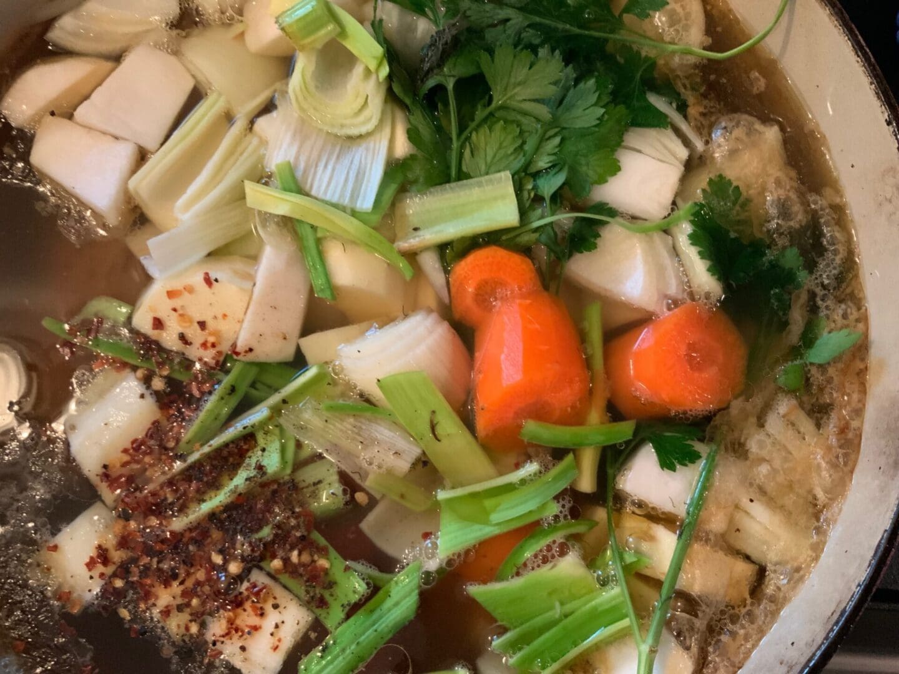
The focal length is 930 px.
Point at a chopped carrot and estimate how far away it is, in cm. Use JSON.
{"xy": [527, 371], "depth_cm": 24.4}
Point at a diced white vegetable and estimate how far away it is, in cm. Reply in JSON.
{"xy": [696, 566], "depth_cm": 24.7}
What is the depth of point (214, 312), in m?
0.26
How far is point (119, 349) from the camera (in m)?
0.26
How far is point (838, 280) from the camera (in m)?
0.26
